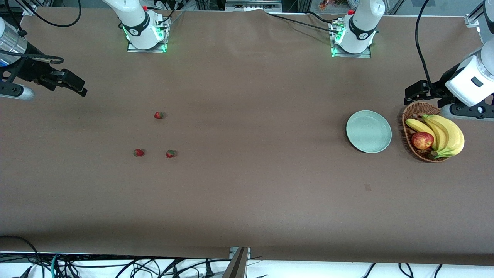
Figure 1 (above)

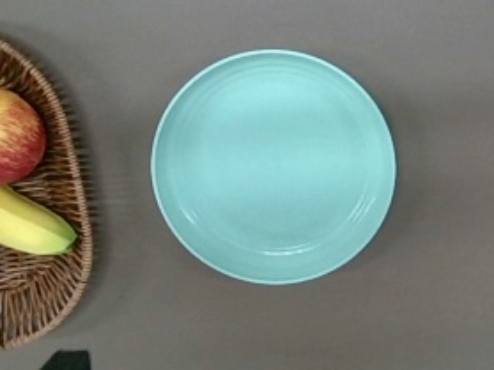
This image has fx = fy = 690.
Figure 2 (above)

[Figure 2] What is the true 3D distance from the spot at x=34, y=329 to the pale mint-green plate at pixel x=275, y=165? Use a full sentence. The segment joining the spot at x=34, y=329 and the pale mint-green plate at pixel x=275, y=165 has a length of 24.7 centimetres.
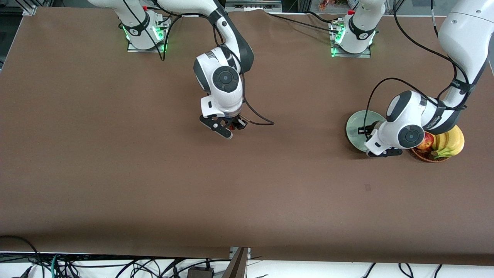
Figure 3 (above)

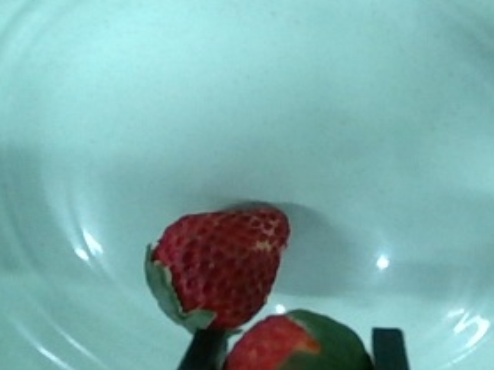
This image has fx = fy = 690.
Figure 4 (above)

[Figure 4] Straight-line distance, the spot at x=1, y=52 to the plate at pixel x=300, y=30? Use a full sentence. In the real scene, the spot at x=1, y=52 and the plate at pixel x=300, y=30 are separated by 7.2 centimetres, point to point.
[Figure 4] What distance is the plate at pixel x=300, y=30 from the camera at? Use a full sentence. Looking through the camera, the plate at pixel x=300, y=30 is about 15.2 centimetres away.
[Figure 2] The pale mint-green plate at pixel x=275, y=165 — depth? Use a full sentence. The camera sees the pale mint-green plate at pixel x=275, y=165 at a depth of 58.2 centimetres.
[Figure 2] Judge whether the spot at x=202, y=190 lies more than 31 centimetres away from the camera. yes
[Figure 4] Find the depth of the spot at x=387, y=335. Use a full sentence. The estimated depth of the spot at x=387, y=335 from the camera is 15.7 centimetres.
